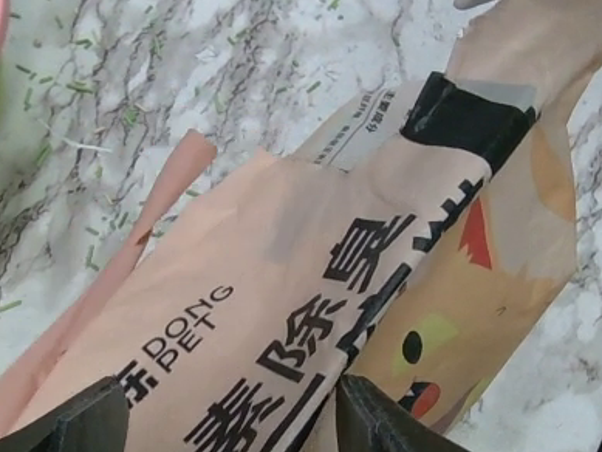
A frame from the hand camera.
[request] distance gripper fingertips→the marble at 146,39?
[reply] It's 23.9 cm.
